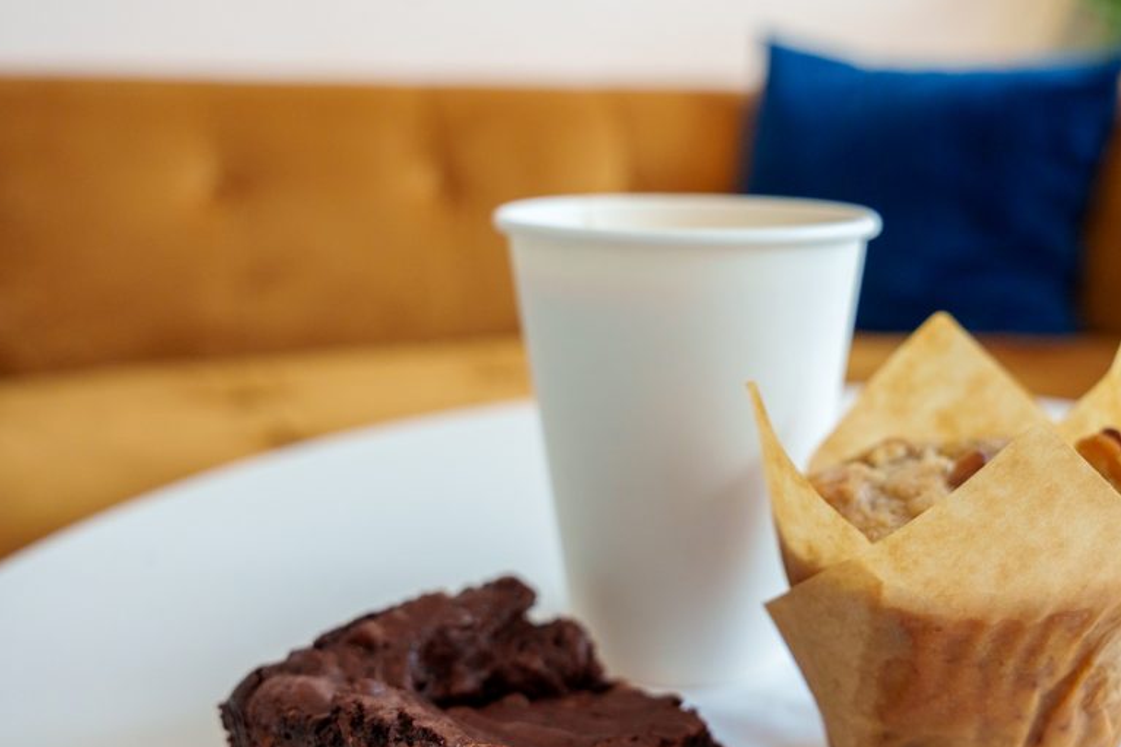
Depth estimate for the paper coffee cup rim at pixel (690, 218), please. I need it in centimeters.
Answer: 41.5
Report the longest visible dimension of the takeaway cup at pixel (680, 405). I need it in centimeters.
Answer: 10.5
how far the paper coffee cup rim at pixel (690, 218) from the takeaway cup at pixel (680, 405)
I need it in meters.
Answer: 0.074
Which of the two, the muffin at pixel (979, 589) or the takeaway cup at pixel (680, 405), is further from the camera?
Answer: takeaway cup
